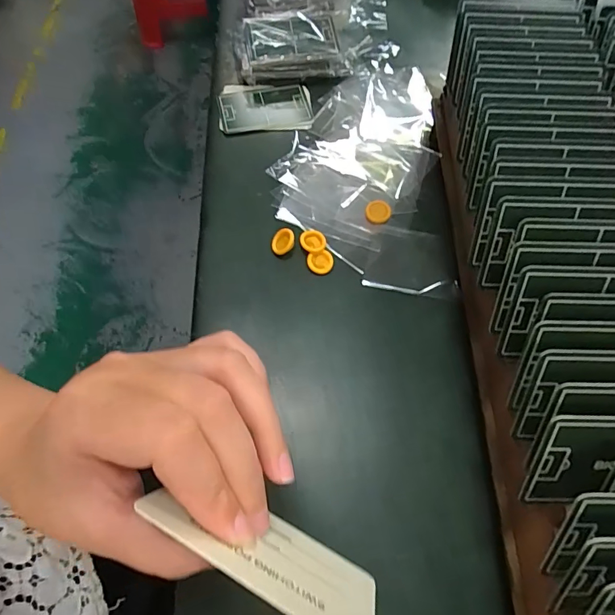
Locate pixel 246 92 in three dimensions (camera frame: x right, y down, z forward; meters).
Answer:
(-0.059, -0.210, 0.421)

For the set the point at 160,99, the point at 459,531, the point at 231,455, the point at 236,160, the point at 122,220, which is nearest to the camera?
the point at 231,455

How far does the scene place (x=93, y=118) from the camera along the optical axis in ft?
5.032

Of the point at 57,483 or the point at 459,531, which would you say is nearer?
the point at 57,483

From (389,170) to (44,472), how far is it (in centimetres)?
31.9

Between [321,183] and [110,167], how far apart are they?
4.306 feet

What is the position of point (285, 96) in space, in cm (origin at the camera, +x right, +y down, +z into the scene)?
(-2.1, -20.7, 42.2)

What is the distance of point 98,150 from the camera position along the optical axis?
1476 mm

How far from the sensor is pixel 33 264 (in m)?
1.231

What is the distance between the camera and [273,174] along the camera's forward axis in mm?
367

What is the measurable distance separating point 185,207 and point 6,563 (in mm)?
1126

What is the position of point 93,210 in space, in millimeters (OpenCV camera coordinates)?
(-656, -299, 1321)

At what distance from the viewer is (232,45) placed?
44.6 cm

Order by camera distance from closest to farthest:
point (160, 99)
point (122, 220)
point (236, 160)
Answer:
1. point (236, 160)
2. point (122, 220)
3. point (160, 99)

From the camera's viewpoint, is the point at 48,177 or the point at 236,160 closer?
the point at 236,160

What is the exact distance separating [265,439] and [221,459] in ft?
0.066

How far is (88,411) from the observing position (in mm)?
143

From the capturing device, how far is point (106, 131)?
4.947 ft

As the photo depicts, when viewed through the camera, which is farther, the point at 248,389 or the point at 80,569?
the point at 80,569

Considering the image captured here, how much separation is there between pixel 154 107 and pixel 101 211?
52.2cm

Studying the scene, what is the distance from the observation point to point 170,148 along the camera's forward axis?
58.59 inches

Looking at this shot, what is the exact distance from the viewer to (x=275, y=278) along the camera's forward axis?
330 mm

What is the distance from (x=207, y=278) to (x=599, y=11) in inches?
13.77
